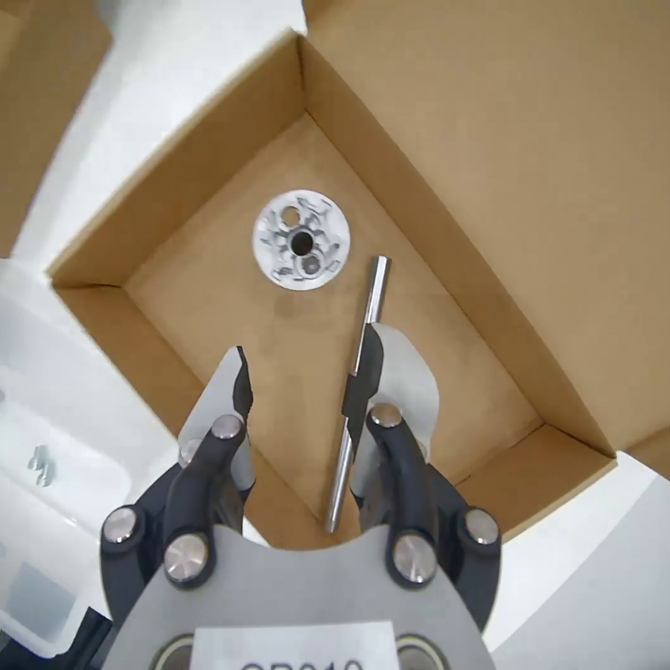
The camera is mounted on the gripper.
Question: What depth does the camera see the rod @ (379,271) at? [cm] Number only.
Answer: 21.8

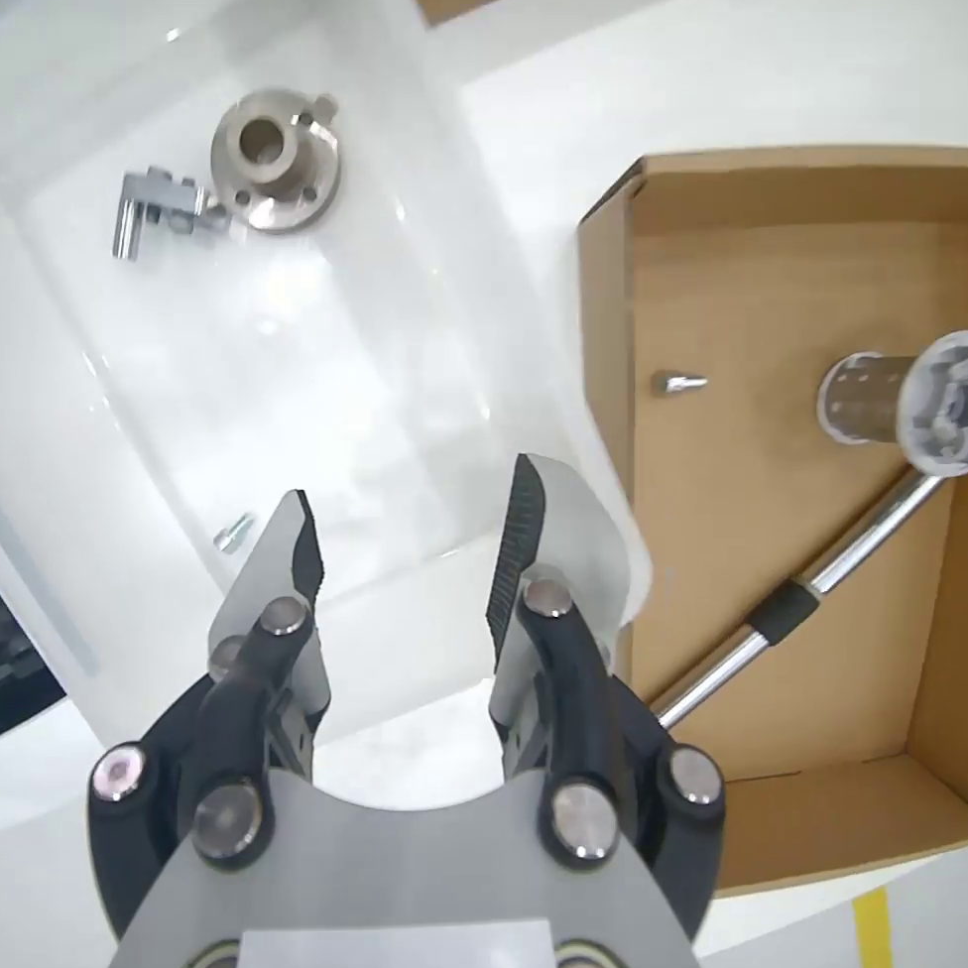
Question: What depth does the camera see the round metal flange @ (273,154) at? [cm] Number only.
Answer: 20.1

